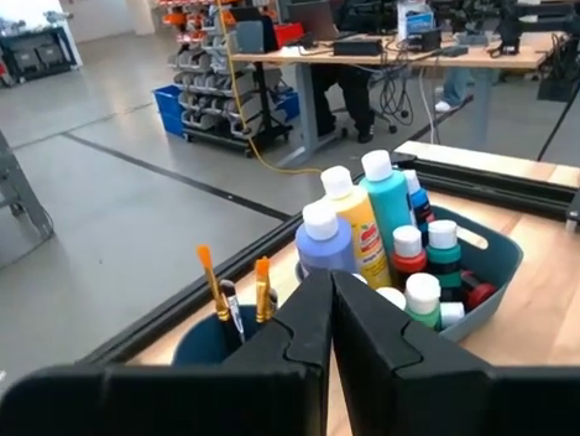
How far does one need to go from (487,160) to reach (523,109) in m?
2.969

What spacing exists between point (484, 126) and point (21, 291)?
258.0 centimetres

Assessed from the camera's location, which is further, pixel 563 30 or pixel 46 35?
pixel 46 35

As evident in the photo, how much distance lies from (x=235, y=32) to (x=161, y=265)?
1548 mm

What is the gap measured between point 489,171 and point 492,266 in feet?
1.024

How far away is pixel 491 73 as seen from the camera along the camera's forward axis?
2.012 m

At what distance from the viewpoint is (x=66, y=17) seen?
5.335m

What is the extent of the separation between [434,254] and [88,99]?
17.812ft

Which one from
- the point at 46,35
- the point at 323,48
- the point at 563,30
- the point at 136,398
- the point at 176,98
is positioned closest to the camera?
the point at 136,398

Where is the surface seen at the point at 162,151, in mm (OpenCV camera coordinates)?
(-1087, -564, 3432)

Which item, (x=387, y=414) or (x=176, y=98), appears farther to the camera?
(x=176, y=98)

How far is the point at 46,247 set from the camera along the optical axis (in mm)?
2345

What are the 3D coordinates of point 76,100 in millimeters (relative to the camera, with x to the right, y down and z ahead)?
(-2626, -1434, 4924)

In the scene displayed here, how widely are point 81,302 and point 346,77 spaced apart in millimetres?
2140

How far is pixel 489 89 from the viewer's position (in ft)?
6.781

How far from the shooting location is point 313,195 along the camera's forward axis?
2461 mm

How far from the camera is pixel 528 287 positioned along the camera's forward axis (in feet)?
1.470

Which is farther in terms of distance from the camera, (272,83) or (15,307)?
(272,83)

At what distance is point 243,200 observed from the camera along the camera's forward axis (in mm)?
2531

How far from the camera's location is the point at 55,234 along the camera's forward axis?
2.446m

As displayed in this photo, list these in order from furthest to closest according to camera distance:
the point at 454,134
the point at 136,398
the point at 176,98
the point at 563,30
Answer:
1. the point at 176,98
2. the point at 454,134
3. the point at 563,30
4. the point at 136,398

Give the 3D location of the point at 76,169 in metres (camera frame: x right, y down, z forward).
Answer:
(-1.773, -0.405, 3.327)

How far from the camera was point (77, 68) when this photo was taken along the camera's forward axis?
599.1 centimetres
